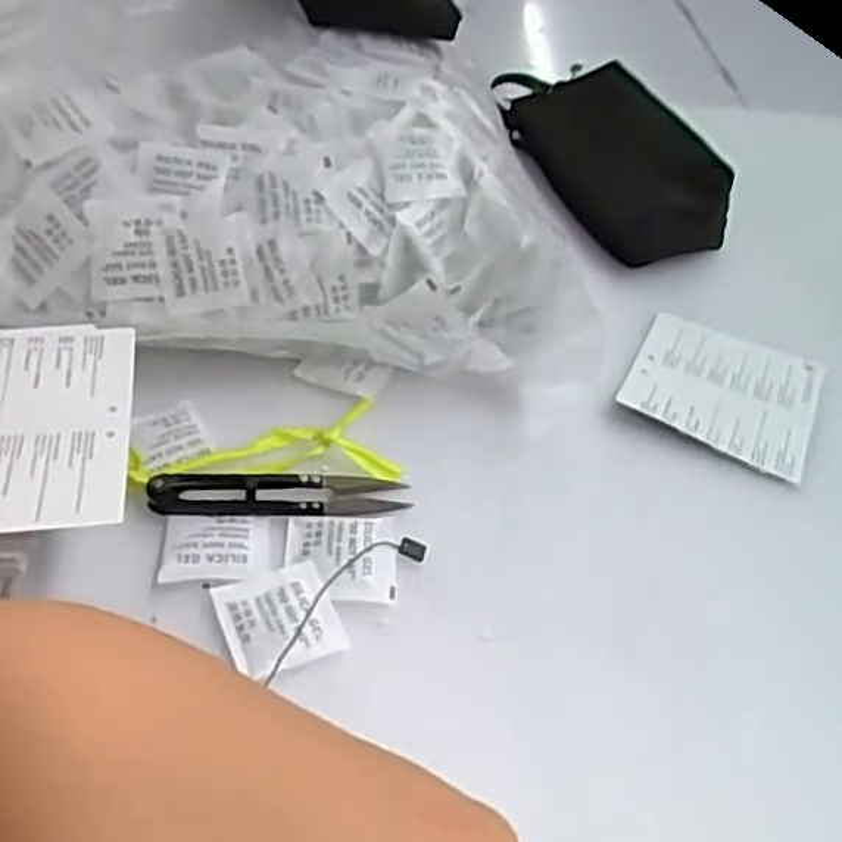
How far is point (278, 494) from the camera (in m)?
0.362
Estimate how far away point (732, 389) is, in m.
0.444
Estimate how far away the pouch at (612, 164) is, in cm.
58.4
